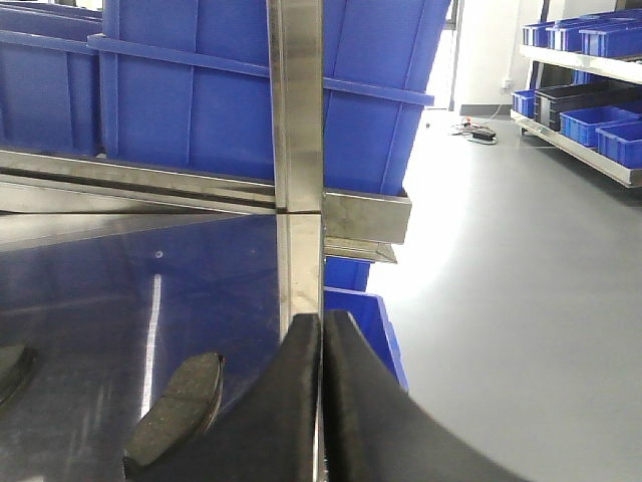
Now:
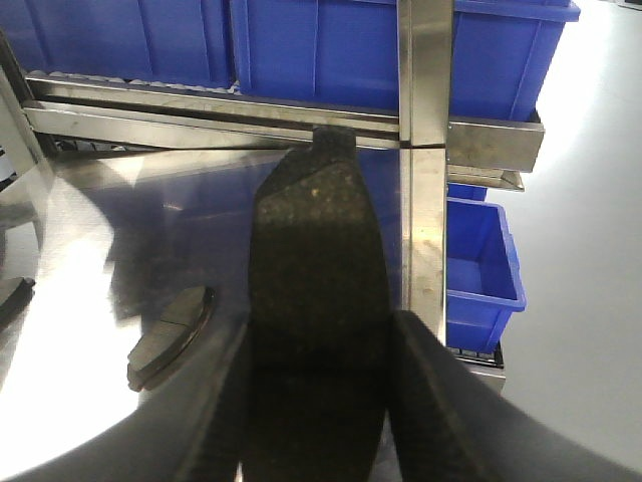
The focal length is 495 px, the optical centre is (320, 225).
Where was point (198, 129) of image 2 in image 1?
[51, 191]
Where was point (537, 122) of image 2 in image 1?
[404, 196]
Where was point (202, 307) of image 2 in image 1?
[17, 371]
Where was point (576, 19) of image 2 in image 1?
[431, 104]
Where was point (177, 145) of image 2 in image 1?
[24, 208]
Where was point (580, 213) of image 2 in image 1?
[451, 311]
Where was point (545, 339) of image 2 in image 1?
hidden
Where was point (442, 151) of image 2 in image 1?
[318, 216]
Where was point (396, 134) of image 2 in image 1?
[273, 202]
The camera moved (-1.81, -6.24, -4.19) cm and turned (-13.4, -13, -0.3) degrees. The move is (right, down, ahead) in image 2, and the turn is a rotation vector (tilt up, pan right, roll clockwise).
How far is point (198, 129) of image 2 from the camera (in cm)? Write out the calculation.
Match in image 1: (51, 191)
Lens distortion: small
With the camera's turn undone = (51, 191) rotated by (13.4, 13, 0.3) degrees = (175, 78)
Disparity in y = 78 - 129 = -51 px
Pixels from centre = 78 - 225 = -147 px
Depth = (focal length × move down - pixels from centre × move ahead) / disparity = (495 × (-6.24) - (-147) × (-4.19)) / (-51) = (-3088.8 - 615.93) / (-51) = -3704.73 / (-51) = 72.6 cm
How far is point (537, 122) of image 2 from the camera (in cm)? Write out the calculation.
Match in image 1: (404, 196)
Lens distortion: small
With the camera's turn undone = (404, 196) rotated by (13.4, 13, 0.3) degrees = (534, 70)
Disparity in y = 70 - 122 = -52 px
Pixels from centre = 70 - 225 = -155 px
Depth = (focal length × move down - pixels from centre × move ahead) / disparity = (495 × (-6.24) - (-155) × (-4.19)) / (-52) = (-3088.8 - 649.45) / (-52) = -3738.25 / (-52) = 71.9 cm
